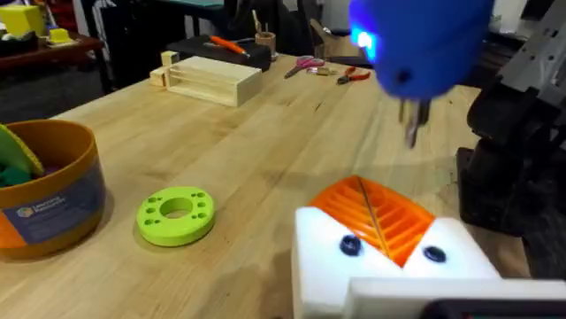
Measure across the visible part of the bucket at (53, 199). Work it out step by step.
Real size ≈ 15.4 cm
Edges: (53, 120), (53, 252)
Size in the image = 252 − 120 = 132 px
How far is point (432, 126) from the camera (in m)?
0.65
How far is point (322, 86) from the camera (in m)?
0.80
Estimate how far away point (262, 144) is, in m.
0.55
